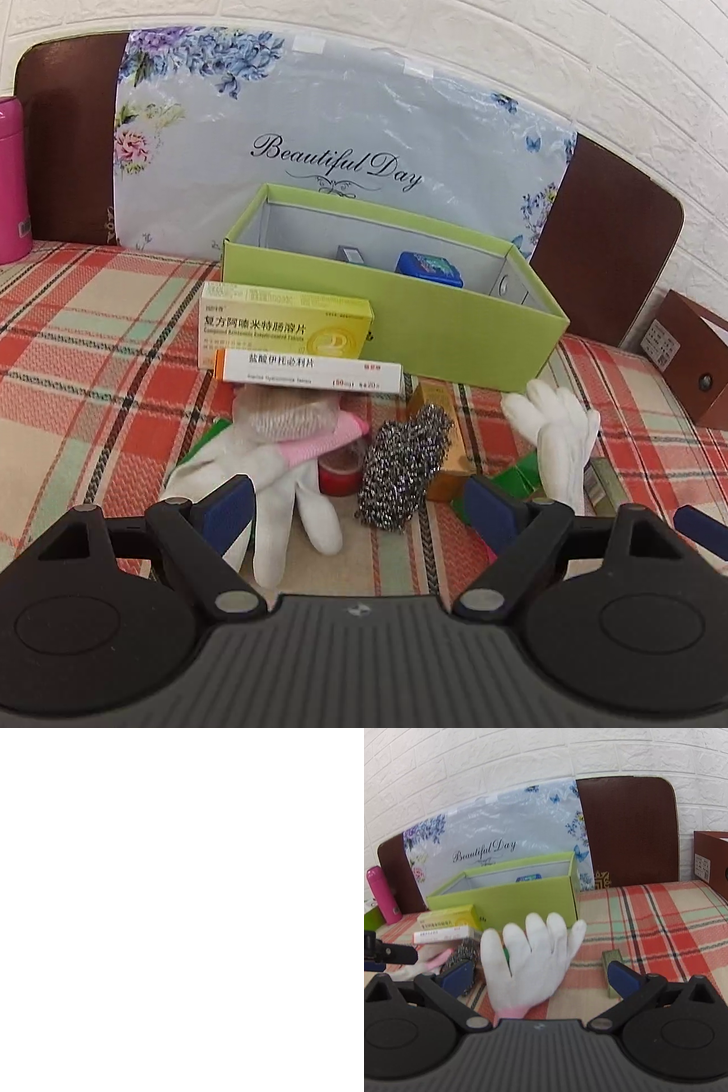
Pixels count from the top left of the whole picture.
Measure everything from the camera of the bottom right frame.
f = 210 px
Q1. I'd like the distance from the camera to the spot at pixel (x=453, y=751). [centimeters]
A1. 38.3

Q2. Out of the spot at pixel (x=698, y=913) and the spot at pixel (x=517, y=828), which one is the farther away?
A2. spot at pixel (x=517, y=828)

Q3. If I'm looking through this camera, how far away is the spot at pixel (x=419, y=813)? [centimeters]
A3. 47.0

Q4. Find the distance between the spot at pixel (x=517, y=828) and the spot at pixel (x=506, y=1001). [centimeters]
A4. 37.0

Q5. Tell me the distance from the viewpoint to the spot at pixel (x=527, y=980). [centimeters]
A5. 19.3

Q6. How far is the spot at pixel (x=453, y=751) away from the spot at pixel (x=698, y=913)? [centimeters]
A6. 64.2

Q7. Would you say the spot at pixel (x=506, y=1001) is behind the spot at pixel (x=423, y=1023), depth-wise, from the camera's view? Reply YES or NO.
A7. YES.

